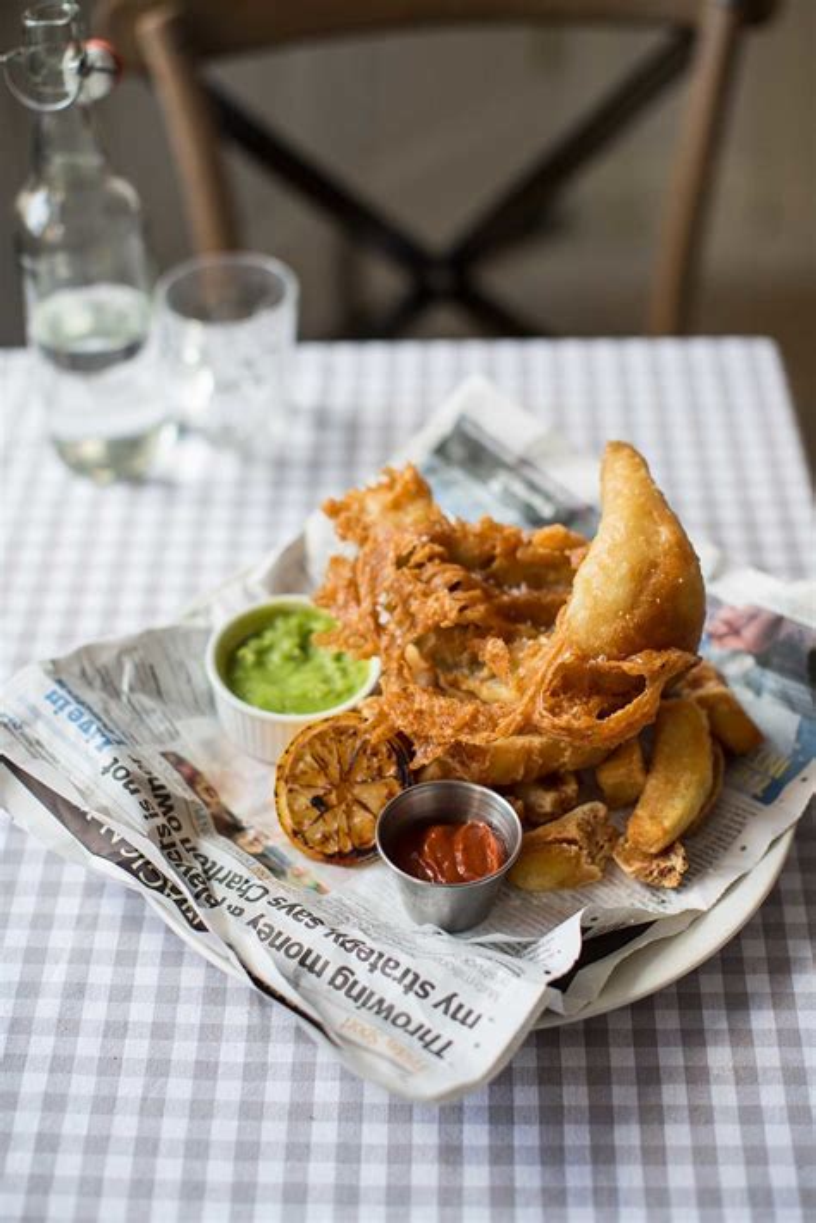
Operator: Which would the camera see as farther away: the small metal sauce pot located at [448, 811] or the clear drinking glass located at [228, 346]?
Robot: clear drinking glass
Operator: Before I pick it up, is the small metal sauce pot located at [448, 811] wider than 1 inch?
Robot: yes
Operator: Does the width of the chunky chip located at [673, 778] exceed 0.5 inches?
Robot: yes
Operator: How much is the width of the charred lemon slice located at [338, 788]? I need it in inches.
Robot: 2.4
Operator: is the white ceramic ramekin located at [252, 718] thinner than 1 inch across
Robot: no
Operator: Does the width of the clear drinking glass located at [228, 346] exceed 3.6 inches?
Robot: no
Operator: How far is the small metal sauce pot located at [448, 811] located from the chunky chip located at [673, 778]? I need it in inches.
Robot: 3.7
